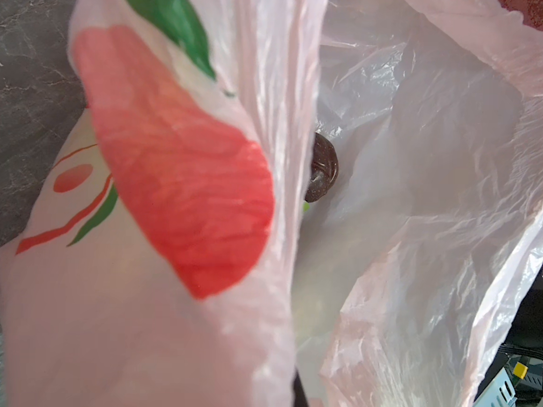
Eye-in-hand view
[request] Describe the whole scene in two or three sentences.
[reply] A thin, whitish-pink plastic bag with a red and green printed design fills most of the view, and its opening is seen up close. A shiny dark brown, rounded object is partly visible inside, half hidden by the plastic. A dark grey surface shows at the upper left, and some dark items are at the lower right edge.
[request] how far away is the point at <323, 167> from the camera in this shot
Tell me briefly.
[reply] Approximately 26 cm.
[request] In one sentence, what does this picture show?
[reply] It shows a close-up of an open, translucent plastic bag printed in red and green, with a shiny dark brown object partly visible inside.
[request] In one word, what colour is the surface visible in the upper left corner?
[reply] Grey
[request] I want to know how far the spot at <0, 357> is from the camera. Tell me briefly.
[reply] Approximately 22 cm.
